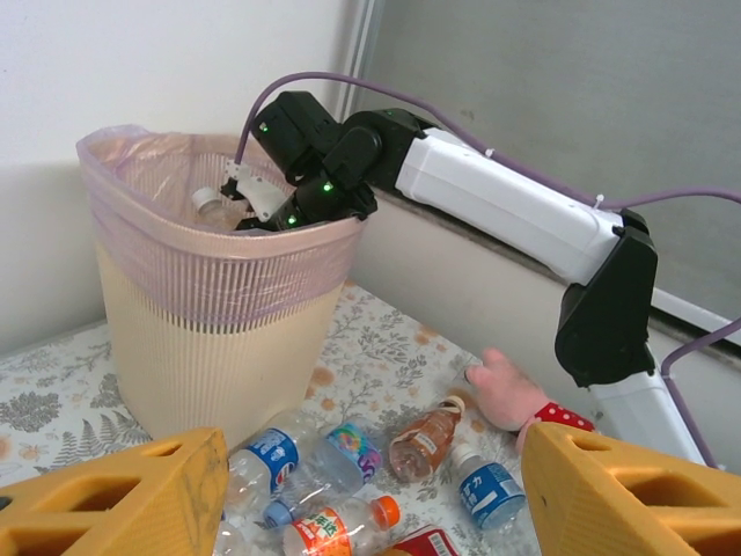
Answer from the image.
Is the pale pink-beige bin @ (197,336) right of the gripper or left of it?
left
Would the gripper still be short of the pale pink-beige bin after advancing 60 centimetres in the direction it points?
No.
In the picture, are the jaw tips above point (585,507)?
Yes.
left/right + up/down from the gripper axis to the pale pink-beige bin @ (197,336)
Left: 15.4 centimetres; down: 14.7 centimetres.
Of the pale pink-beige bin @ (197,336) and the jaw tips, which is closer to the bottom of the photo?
The jaw tips.
